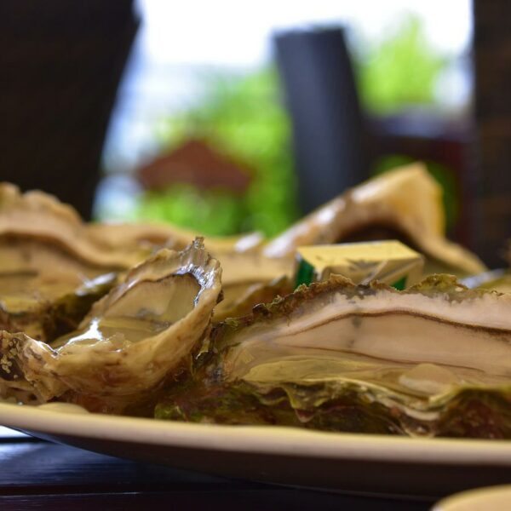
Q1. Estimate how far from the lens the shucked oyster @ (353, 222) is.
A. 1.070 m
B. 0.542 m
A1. B.

